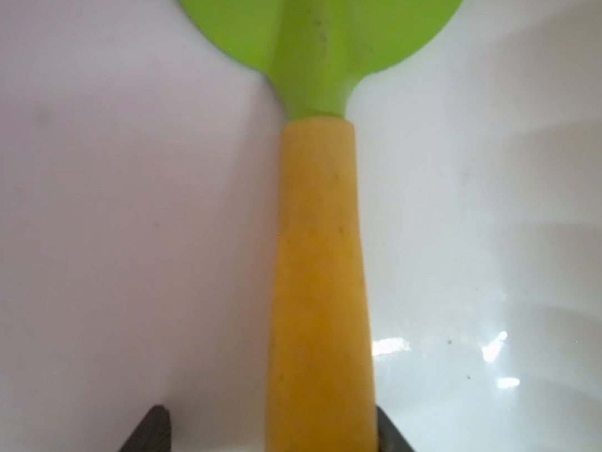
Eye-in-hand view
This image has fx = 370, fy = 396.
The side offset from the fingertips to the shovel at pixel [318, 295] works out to 0.011 meters right.
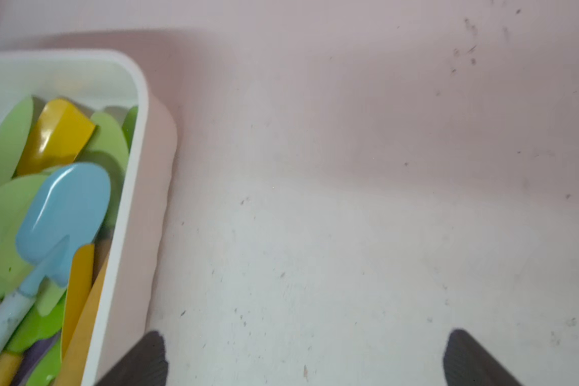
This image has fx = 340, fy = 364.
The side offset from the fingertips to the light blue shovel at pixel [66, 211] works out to 0.201 meters left.
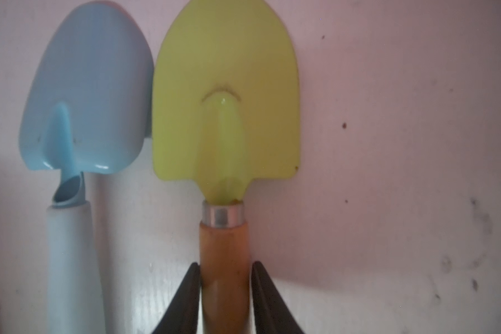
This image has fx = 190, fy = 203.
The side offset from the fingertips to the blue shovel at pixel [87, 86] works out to 0.065 meters left.
